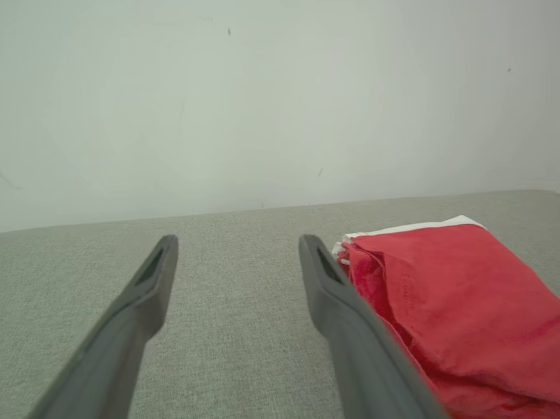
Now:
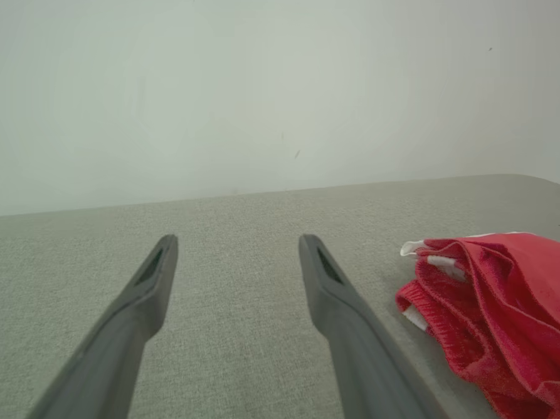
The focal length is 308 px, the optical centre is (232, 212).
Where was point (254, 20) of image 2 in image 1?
[282, 50]
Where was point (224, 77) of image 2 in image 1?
[254, 100]
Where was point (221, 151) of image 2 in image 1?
[249, 167]
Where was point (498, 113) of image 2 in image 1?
[519, 129]
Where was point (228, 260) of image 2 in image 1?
[264, 267]
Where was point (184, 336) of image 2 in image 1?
[231, 330]
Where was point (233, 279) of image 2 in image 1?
[269, 283]
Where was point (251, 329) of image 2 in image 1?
[288, 325]
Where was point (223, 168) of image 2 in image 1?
[251, 184]
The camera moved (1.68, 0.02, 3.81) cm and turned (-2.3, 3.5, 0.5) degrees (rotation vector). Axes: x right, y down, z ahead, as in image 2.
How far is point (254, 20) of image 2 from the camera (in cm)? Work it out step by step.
In image 1: (282, 50)
Lens distortion: small
Corrected for the turn = (282, 50) rotated by (2.3, -3.5, -0.5) degrees = (262, 35)
Disparity in y = 35 - 20 = 15 px
Pixels from centre = 35 - 212 = -177 px
Depth = (focal length * move down - pixels from centre * move ahead) / disparity = (308 * 0.02 - (-177) * 3.81) / 15 = (6.16 - (-674.37)) / 15 = 680.53 / 15 = 45.4 cm
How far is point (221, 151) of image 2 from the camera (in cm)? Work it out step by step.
In image 1: (249, 167)
Lens distortion: small
Corrected for the turn = (249, 167) rotated by (2.3, -3.5, -0.5) degrees = (230, 154)
Disparity in x = 230 - 221 = 9 px, too small to triangulate
Depth ≈ 53.5 cm
